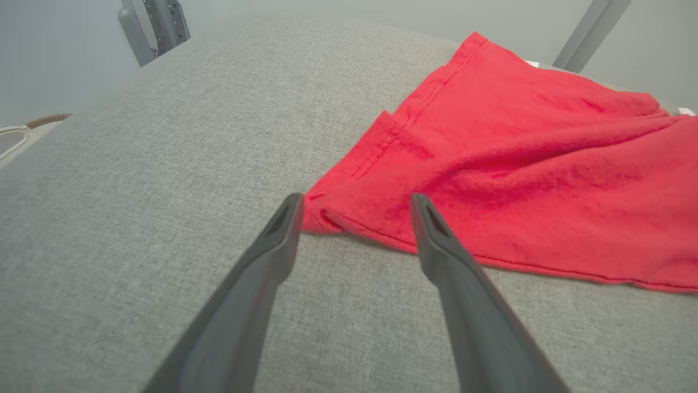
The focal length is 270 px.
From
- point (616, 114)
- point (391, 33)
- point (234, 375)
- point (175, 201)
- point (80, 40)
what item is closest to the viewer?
point (234, 375)

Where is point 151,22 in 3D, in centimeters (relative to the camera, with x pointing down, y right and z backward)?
(-43.7, -51.6, -66.2)

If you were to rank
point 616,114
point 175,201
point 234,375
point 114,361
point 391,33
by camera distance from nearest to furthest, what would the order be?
point 234,375, point 114,361, point 175,201, point 616,114, point 391,33

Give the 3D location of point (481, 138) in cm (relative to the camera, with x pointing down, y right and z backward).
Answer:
(-3.8, 9.8, -19.6)

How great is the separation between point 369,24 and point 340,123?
22.9cm

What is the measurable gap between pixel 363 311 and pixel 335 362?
0.078 feet

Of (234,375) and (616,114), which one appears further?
(616,114)

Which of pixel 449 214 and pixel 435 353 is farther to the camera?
pixel 449 214

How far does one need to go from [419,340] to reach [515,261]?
0.223 ft

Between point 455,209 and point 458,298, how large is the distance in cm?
9.8

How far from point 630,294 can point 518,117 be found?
0.468 ft

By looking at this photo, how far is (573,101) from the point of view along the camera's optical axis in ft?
0.79

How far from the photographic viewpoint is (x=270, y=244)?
3.10 inches

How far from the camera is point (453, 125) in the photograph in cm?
20.5

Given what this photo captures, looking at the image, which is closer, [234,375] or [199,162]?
[234,375]

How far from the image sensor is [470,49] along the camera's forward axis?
0.28 m

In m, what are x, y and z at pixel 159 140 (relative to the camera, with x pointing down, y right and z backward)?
(-0.032, -0.125, -0.172)

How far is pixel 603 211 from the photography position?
158 mm

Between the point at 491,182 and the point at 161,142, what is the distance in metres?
0.21

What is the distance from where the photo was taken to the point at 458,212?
157mm

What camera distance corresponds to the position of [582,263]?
141mm

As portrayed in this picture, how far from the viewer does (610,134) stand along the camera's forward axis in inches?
7.24

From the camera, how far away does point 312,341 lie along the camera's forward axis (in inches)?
4.54
